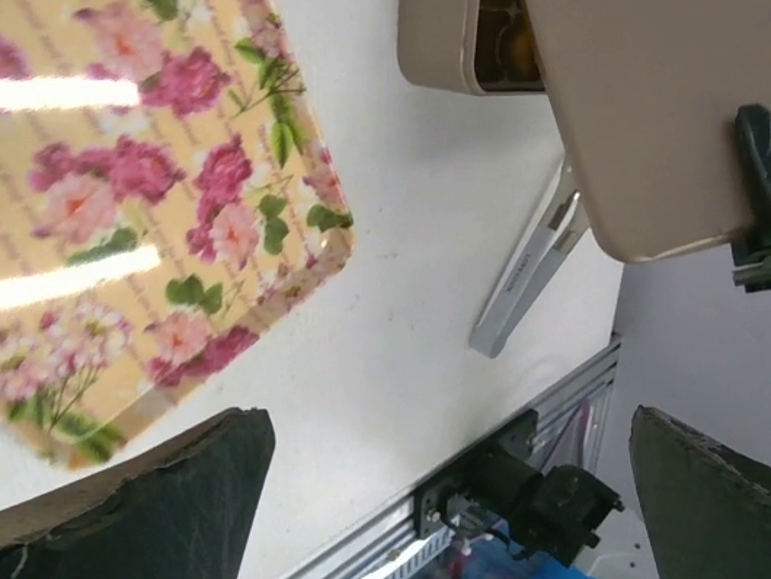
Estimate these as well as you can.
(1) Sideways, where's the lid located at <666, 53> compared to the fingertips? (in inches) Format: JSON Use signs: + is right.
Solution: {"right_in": 4.8}
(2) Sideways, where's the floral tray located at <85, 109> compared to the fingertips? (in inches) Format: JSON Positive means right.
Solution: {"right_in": -6.2}
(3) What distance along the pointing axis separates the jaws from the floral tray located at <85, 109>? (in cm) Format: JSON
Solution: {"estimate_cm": 16.7}
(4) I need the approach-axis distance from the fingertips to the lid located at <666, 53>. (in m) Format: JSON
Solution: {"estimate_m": 0.265}
